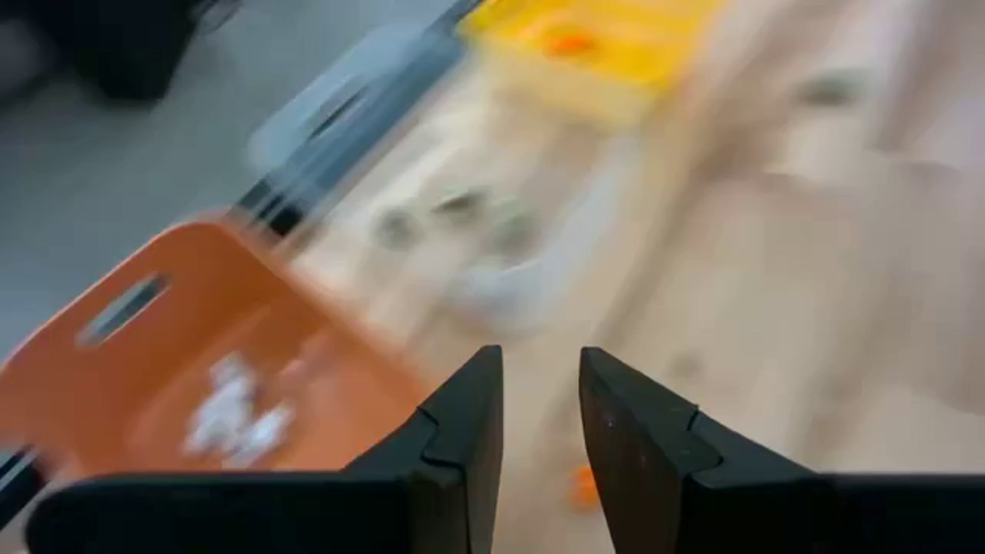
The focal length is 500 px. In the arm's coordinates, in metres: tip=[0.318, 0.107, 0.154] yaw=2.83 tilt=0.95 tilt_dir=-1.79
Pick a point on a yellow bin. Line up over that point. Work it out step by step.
Yellow bin: pixel (593, 53)
Going straight down, the gripper lands at: (563, 504)
Error right in the picture ≈ 0.050 m
Error up in the picture ≈ 0.339 m
Picture right, in the arm's axes = (cos(yaw), sin(yaw)) = (cos(2.83), sin(2.83)) = (-0.952, 0.307)
Picture up, in the arm's axes = (-sin(yaw), cos(yaw)) = (-0.307, -0.952)
Move = error right × picture right + error up × picture up = 0.050 × (-0.952, 0.307) + 0.339 × (-0.307, -0.952) = (-0.152, -0.307) m
Goal = tip + move = (0.318, 0.107) + (-0.152, -0.307) = (0.166, -0.200) m
Length of the move = √((-0.152)² + (-0.307)²) = 0.343 m
Lined up before moving (within 0.02 m)? 0.343 ≥ 0.02, so no
